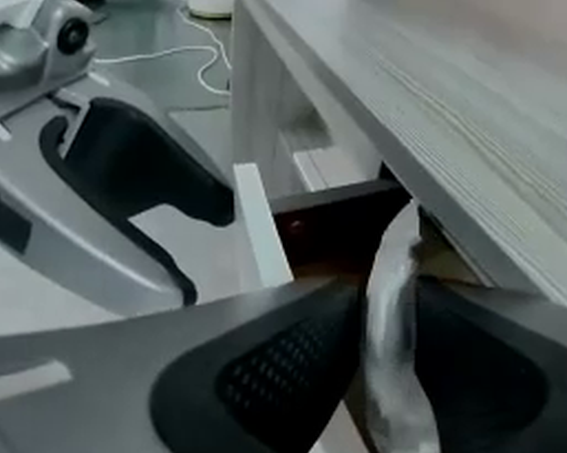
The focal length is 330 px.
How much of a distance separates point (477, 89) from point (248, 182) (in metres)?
0.128

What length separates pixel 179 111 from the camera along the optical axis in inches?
34.59

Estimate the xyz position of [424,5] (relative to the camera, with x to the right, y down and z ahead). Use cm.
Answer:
(16.4, -26.6, 32.1)

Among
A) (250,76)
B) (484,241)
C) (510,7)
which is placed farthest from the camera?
(250,76)

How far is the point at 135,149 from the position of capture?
0.185 m

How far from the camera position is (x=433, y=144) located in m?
0.107

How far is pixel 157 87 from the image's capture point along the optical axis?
959 millimetres

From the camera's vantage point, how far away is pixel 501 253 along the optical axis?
0.252ft

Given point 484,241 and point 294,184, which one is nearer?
point 484,241

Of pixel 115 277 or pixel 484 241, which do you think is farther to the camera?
pixel 115 277

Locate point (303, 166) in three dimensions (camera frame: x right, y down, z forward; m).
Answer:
(0.042, -0.131, 0.753)

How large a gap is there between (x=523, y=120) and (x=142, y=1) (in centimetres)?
211.3

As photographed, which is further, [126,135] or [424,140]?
[126,135]

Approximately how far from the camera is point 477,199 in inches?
3.47

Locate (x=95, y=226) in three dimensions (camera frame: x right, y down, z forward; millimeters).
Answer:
(-67, 3, 123)

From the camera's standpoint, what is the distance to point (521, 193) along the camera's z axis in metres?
0.090

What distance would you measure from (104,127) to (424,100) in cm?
16.1

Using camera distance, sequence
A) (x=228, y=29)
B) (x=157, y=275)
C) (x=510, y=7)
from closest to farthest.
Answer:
(x=157, y=275)
(x=510, y=7)
(x=228, y=29)

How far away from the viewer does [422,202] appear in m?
0.103

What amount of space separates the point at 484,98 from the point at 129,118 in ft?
0.618

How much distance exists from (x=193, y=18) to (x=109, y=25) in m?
0.393

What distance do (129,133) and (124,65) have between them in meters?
1.088

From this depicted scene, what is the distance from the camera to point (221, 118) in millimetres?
878
